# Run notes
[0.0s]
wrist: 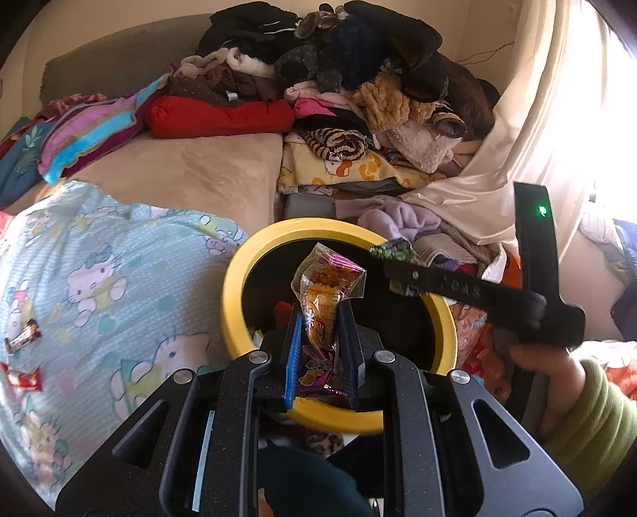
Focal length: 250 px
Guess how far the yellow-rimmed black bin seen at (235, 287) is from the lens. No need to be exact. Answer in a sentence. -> Its depth is about 22 centimeters.
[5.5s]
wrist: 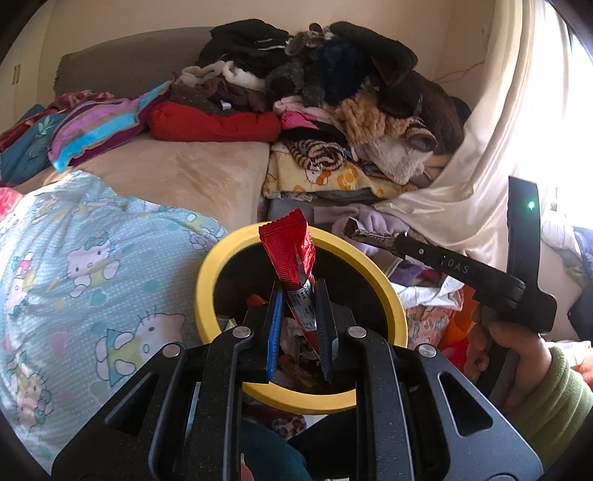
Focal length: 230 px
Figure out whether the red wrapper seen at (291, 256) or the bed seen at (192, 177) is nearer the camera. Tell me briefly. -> Closer: the red wrapper
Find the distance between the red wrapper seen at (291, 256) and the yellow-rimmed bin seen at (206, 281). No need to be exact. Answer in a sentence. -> They're about 15 centimeters apart.
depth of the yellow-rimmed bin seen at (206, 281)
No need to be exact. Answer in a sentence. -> I'd say 23 centimeters.
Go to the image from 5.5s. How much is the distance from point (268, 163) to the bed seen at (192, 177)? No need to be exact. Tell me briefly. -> Around 43 centimeters, point to point.
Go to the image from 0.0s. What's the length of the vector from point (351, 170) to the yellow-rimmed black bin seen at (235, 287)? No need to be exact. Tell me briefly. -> Around 72 centimeters, point to point.
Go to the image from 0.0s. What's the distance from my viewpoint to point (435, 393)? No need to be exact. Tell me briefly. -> Maybe 6 centimeters.
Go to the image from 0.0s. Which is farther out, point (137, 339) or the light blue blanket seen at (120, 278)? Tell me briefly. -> The light blue blanket seen at (120, 278), I'd say.
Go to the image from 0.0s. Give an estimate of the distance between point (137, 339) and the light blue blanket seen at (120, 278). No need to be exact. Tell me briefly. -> About 9 centimeters apart.
